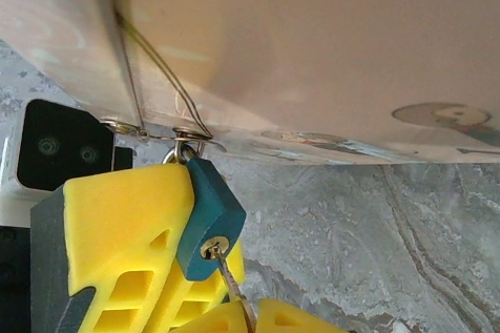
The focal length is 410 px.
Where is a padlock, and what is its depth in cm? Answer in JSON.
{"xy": [208, 213], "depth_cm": 10.3}
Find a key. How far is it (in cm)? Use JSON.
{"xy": [229, 279], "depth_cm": 10.4}
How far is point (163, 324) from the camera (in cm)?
12.3
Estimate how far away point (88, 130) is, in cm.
19.0
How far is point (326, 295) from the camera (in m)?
0.23
